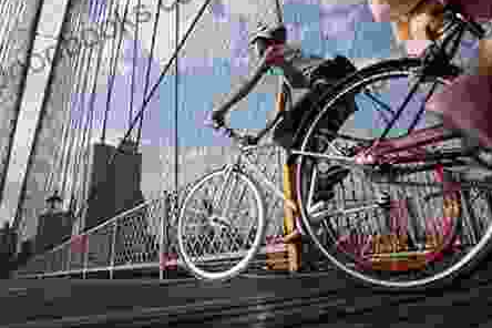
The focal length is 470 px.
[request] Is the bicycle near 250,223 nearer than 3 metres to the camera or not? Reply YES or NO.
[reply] YES
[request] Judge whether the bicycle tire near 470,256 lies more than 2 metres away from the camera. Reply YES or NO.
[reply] NO
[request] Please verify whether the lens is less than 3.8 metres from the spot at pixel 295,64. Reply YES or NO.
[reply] YES
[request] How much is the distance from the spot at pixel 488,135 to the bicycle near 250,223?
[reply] 1.57 metres
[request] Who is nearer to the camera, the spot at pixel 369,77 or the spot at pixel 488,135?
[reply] the spot at pixel 488,135
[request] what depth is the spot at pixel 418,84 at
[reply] 1.39 metres
